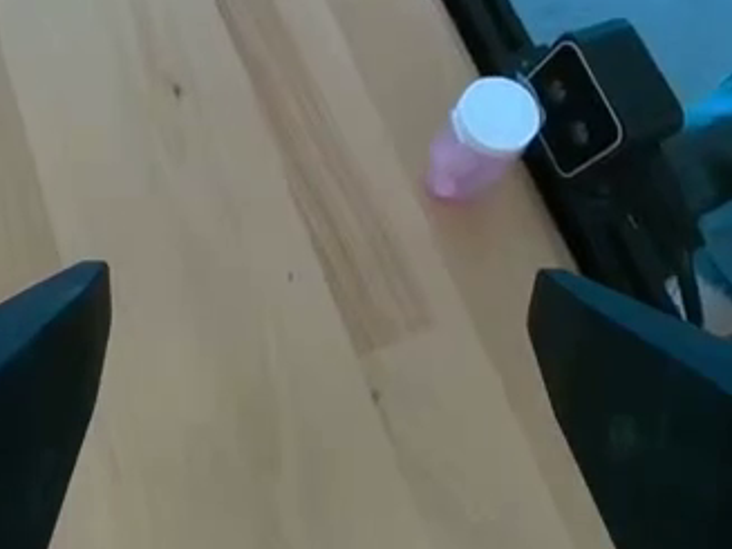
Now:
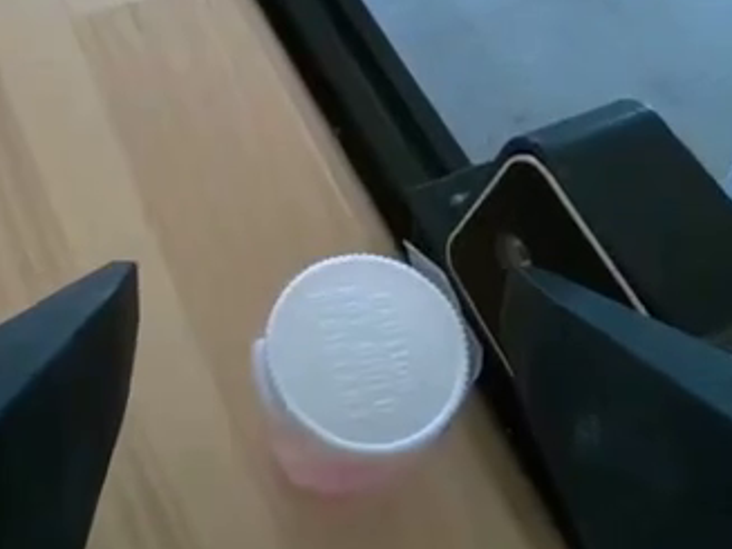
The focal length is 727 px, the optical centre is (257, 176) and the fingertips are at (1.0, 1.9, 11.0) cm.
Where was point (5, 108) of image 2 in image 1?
out of view
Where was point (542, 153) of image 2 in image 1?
[578, 42]
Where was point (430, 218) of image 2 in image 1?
[509, 72]
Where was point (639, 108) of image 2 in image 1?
[625, 23]
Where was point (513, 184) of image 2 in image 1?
[561, 57]
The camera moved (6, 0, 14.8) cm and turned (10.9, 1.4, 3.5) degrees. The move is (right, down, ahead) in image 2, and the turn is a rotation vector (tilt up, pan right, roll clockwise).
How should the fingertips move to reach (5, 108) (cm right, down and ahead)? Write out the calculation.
Match in image 1: out of view, so can't triangulate
Depth by eye ≈ 18.9 cm
Right of the camera = (x − centre x) × depth / focal length = (5 − 257) × 18.9 / 727 = -6.6 cm
Down from the camera = (y − centre y) × depth / focal length = (108 − 176) × 18.9 / 727 = -1.8 cm
From the fingertips = (right, down, depth) − fingertips = (-6.6, -1.8, 18.9) − (1.0, 1.9, 11.0) = (-7.6, -3.7, 7.9) cm
Would closing now pinch that exact spot? no
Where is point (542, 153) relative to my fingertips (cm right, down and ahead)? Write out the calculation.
Match in image 1: (578, 42)
Lens distortion: small, but the point shifts too little to triangulate reliably
Depth by eye ≈ 11.9 cm
Right of the camera = (x − centre x) × depth / focal length = (542 − 257) × 11.9 / 727 = 4.7 cm
Down from the camera = (y − centre y) × depth / focal length = (153 − 176) × 11.9 / 727 = -0.4 cm
From the fingertips = (right, down, depth) − fingertips = (4.7, -0.4, 11.9) − (1.0, 1.9, 11.0) = (3.7, -2.3, 0.9) cm
Would closing now pinch that exact spot? no
